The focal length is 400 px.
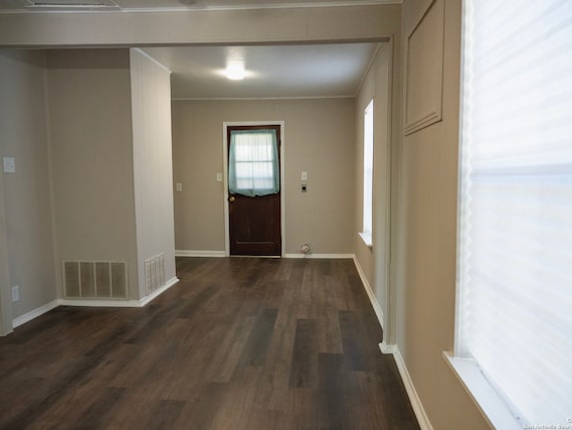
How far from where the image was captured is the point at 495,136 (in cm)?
129

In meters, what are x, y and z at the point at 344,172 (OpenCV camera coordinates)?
(0.91, -0.66, 6.17)

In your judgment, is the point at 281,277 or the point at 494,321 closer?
the point at 494,321

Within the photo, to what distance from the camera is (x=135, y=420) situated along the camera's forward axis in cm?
206

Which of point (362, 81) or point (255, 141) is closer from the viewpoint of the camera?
point (362, 81)

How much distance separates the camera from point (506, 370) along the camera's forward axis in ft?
4.03

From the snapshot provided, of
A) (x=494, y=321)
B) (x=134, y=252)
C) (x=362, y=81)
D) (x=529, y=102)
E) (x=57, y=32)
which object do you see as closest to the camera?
(x=529, y=102)

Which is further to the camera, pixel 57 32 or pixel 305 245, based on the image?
pixel 305 245

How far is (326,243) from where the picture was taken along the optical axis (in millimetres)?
6263

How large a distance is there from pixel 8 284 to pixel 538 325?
3.62m

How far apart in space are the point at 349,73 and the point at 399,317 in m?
3.12

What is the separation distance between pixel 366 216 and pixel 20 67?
12.8 ft

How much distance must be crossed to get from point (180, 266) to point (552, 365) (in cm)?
524

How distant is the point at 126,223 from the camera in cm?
380

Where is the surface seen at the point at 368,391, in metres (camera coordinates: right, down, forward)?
(0.49, 1.04, 2.33)

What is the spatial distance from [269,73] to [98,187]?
90.7 inches

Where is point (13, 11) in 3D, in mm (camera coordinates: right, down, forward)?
(-2010, -1499, 2932)

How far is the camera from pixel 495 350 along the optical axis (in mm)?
1309

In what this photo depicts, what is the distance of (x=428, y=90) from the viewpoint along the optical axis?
195 cm

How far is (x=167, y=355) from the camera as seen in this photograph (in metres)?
2.82

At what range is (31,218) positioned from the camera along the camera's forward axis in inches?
140

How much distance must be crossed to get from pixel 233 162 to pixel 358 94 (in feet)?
7.09

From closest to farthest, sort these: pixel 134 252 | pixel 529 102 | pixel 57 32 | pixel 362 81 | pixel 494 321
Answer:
pixel 529 102, pixel 494 321, pixel 57 32, pixel 134 252, pixel 362 81
